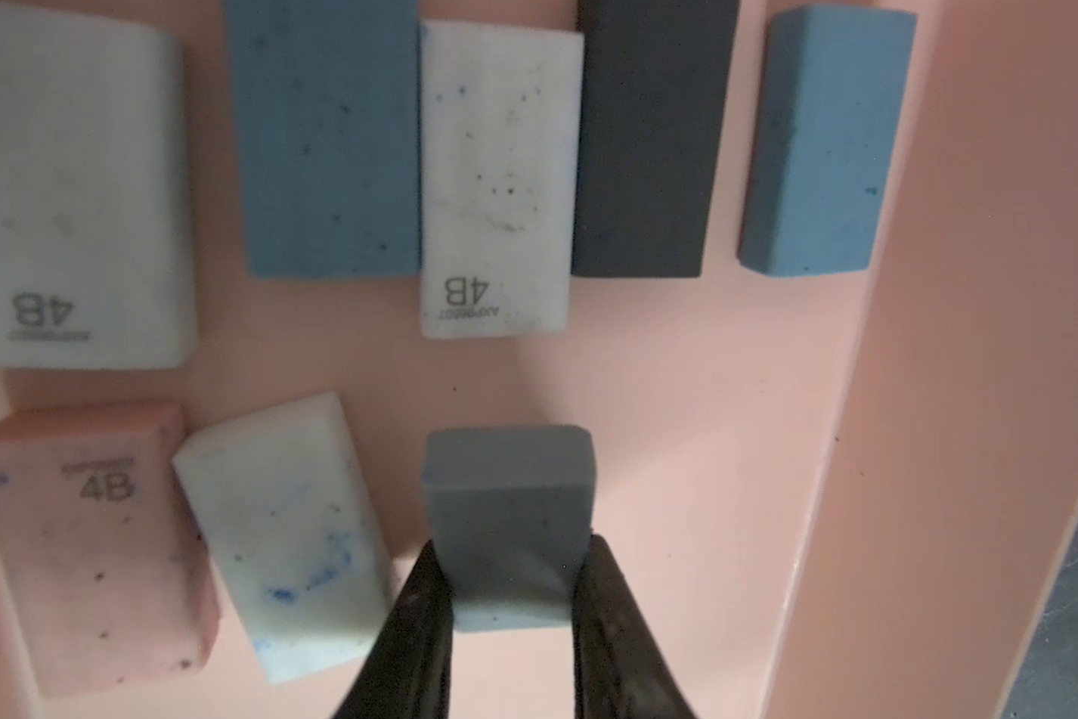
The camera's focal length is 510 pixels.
In which direction, left or right, would the small white eraser @ (60, 89) need to slide to be horizontally centred in this wrist-camera image? -> right
In the image, to move the grey eraser @ (509, 483) to the small white eraser @ (60, 89), is the direction down or up? -> up
The small white eraser @ (60, 89) is fixed in place; which horizontal direction should the grey eraser @ (509, 483) be shifted to reach it? -> left
Is the grey eraser @ (509, 483) narrow enough to fit between fingers that open to 5cm? Answer yes or no. -> yes
